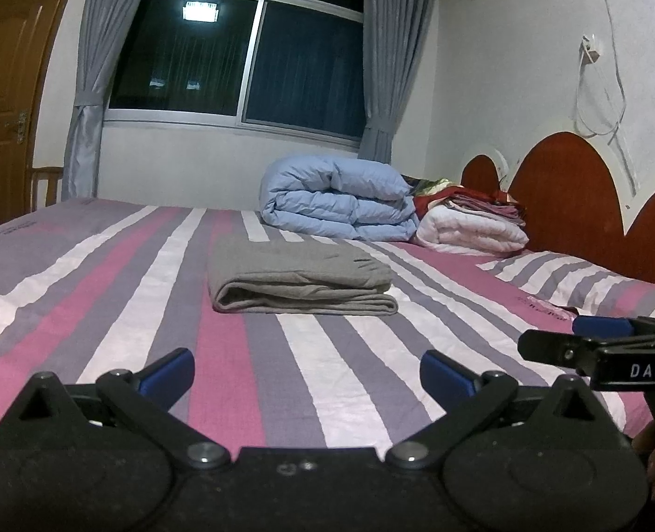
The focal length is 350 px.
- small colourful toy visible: No
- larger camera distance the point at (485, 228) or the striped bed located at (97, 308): point at (485, 228)
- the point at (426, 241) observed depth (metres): 1.209
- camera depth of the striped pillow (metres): 0.724
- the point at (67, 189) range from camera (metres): 1.394
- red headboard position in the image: (569, 195)
